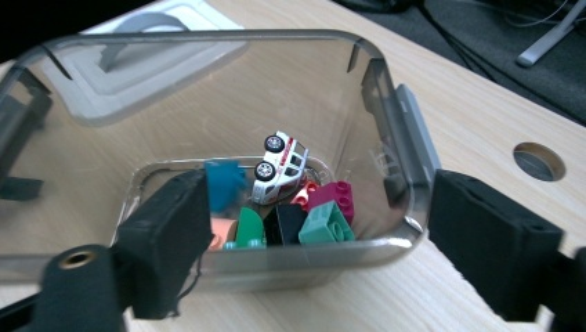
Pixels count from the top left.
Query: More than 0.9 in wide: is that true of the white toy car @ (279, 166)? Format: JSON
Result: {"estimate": true}
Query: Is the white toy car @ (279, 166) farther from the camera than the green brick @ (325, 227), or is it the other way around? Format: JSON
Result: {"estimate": "white toy car"}
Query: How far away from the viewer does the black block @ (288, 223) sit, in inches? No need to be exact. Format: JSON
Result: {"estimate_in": 8}
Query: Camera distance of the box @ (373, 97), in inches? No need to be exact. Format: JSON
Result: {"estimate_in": 7}
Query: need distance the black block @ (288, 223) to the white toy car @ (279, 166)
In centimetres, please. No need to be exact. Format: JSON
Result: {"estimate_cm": 6}
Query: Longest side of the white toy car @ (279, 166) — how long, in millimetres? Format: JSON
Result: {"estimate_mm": 60}
